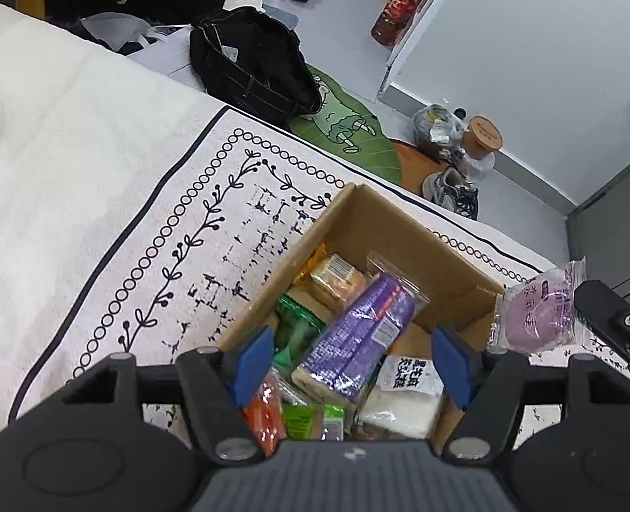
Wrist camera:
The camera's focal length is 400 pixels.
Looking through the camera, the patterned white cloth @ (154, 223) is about 0.311 metres away.
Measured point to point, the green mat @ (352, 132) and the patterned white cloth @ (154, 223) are 0.932 metres apart.
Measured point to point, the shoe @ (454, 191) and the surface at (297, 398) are 0.904 metres apart.
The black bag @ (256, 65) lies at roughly 0.880 metres from the camera.
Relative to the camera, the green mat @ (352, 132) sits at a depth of 1.143 metres.
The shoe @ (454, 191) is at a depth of 1.011 metres.
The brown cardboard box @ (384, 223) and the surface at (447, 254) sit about 0.053 metres from each other.
